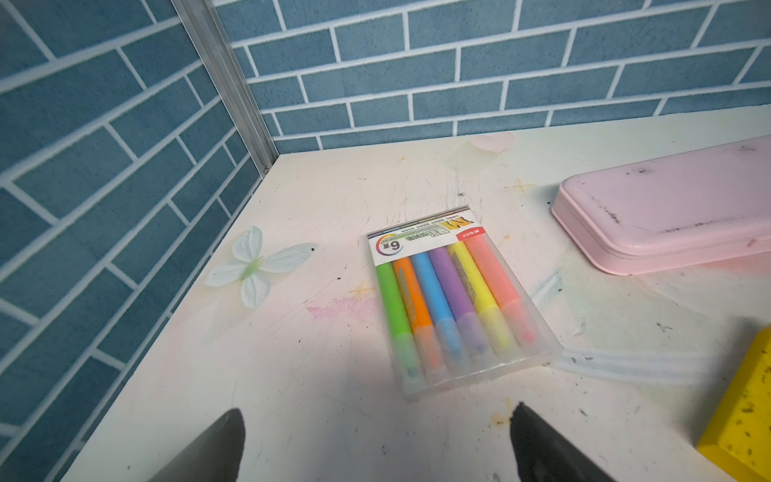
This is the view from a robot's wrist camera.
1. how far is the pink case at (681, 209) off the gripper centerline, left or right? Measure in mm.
215mm to the right
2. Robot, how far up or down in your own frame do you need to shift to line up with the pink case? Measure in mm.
30mm up
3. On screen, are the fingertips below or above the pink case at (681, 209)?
below
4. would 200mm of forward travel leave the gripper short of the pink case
no
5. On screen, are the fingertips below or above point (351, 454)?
above
